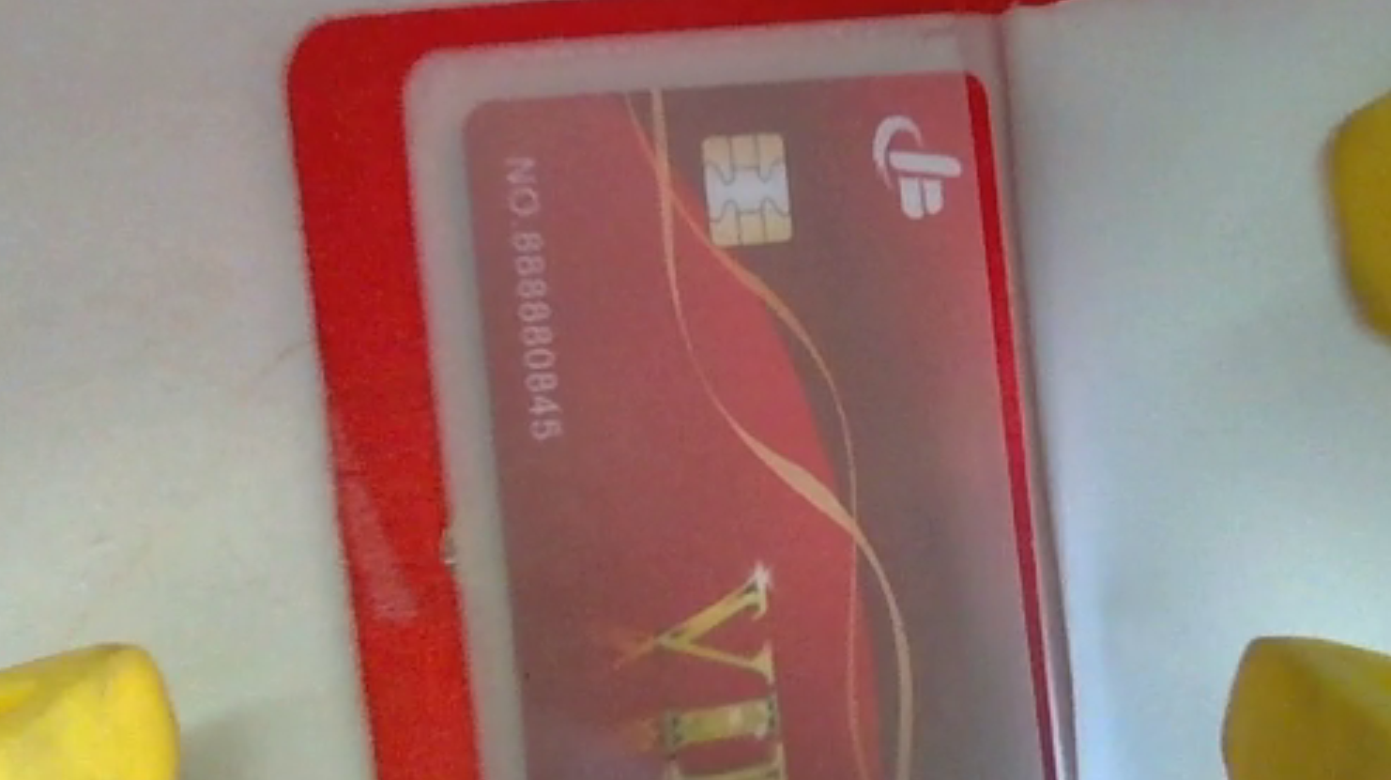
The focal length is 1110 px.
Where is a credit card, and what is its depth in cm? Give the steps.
Pixel: (747, 316)
Endpoints: (502, 538), (1026, 495)
Span in the image = √((1026 − 502)² + (538 − 495)²) = 526 px
True span ≈ 5.7 cm
Distance from the camera = focal length × true span / span in the image = 1110 × 5.7 / 526 = 12.0 cm
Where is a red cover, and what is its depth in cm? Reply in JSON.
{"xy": [353, 63], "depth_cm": 11.5}
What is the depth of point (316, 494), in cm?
11.4
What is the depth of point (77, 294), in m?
0.112
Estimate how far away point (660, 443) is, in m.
0.118
